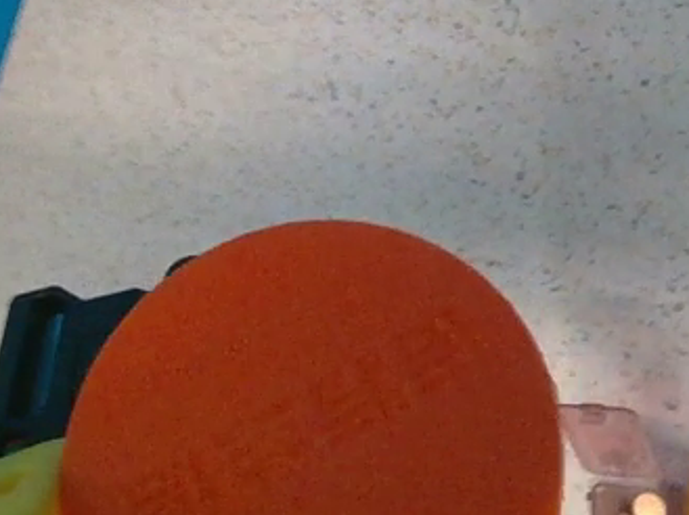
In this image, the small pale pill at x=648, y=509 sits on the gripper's right.
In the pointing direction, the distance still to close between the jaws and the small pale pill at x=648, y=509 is 12.8 centimetres.
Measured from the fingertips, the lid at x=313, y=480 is 2.3 centimetres away.
